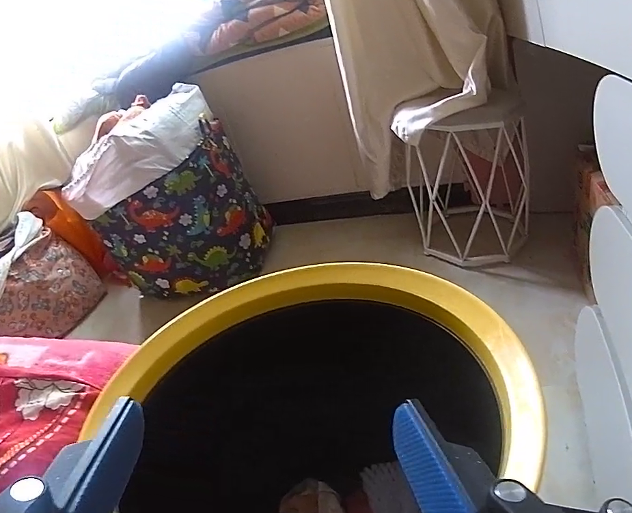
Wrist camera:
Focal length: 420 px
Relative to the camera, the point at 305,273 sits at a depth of 12.5 in.
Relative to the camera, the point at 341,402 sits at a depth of 13.4 in.
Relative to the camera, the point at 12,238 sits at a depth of 48.9 in.
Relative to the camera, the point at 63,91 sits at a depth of 62.6 in.
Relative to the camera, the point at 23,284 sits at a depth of 46.2 in.
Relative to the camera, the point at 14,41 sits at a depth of 51.7 in.
